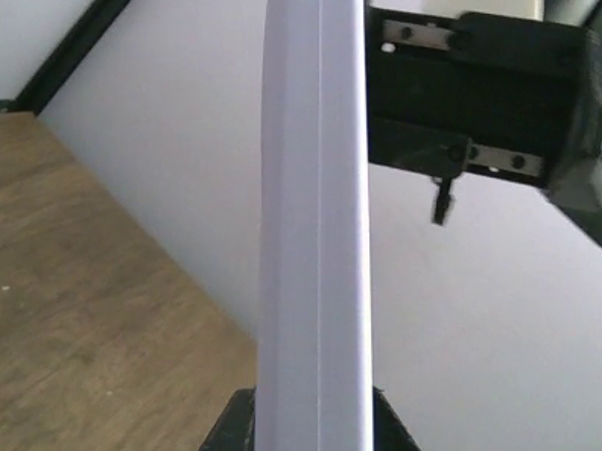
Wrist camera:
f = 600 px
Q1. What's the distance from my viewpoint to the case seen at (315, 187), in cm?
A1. 6.9 cm.

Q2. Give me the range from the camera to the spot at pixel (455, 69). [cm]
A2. 24.6 cm.

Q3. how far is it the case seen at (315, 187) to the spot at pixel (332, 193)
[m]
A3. 0.002 m.

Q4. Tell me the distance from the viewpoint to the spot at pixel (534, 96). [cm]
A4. 23.8 cm.

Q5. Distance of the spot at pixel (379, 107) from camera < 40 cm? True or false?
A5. True.

